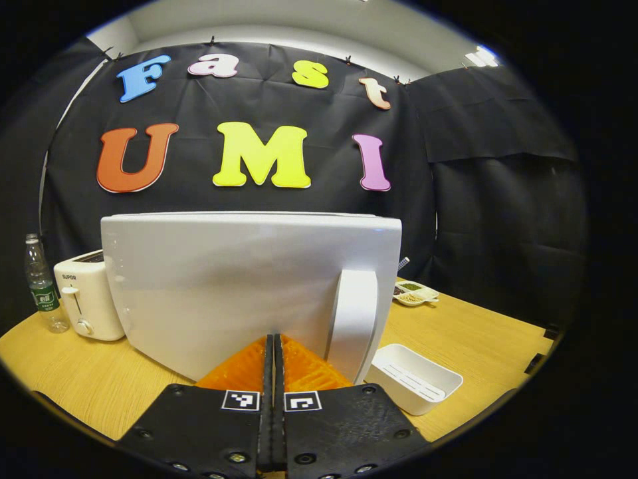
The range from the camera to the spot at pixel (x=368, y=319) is 113 mm.
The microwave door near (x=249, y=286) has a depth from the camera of 137 mm.
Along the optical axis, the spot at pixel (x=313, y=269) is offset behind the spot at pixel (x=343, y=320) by 22 mm.
